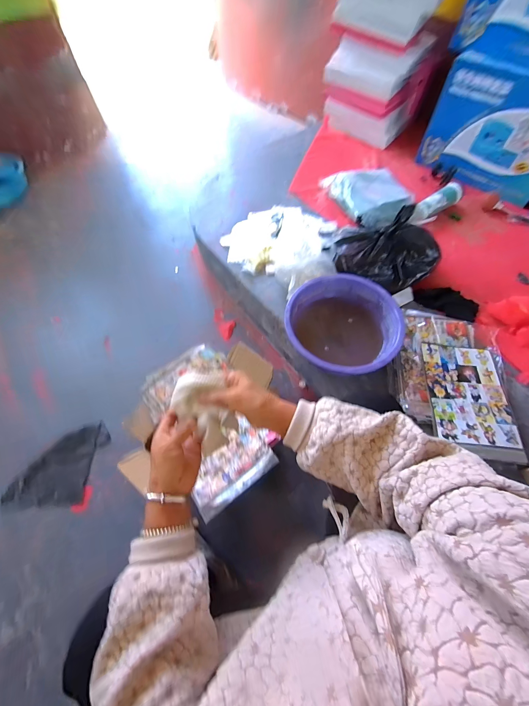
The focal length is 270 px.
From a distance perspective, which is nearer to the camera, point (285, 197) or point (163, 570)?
point (163, 570)

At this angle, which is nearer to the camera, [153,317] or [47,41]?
[153,317]

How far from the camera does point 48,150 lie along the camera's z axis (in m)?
1.61

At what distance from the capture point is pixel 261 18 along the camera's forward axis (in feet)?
5.11

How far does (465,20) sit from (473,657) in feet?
4.93

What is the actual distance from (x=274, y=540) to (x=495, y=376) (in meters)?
0.72

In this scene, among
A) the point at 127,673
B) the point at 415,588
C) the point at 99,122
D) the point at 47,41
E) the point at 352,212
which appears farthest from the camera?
the point at 99,122

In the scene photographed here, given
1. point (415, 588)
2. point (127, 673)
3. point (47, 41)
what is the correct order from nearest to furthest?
point (415, 588)
point (127, 673)
point (47, 41)

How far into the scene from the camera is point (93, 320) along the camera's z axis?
107.1 cm

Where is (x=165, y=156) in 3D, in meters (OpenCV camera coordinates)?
(-0.621, -1.237, 1.720)

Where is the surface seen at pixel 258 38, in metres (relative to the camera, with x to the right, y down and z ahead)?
(-0.034, -1.899, 1.653)

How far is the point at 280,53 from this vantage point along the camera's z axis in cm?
157.0

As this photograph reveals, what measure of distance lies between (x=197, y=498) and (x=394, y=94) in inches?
61.63

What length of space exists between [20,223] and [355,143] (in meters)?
1.64

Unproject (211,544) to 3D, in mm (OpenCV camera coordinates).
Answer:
(-135, 490, 699)

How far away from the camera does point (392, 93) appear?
1.08m

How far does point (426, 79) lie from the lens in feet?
3.62

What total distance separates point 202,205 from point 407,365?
946 mm

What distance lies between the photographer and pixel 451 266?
0.91 m

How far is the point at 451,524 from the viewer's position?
22.6cm

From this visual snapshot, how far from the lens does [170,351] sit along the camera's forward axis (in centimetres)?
111.4

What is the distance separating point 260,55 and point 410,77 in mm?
1150

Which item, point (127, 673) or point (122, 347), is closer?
point (127, 673)
